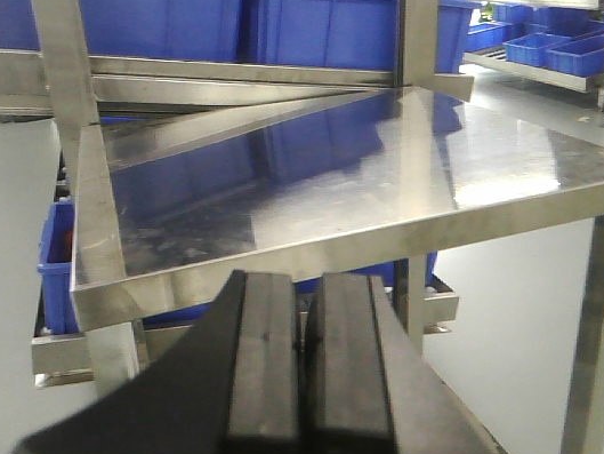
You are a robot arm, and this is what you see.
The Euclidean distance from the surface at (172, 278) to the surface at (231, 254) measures 4.8 centimetres.
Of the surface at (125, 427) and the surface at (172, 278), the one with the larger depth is the surface at (172, 278).
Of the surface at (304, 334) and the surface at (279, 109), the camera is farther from the surface at (279, 109).
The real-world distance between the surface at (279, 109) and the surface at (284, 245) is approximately 49.5 centimetres.
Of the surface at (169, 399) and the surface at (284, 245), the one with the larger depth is the surface at (284, 245).
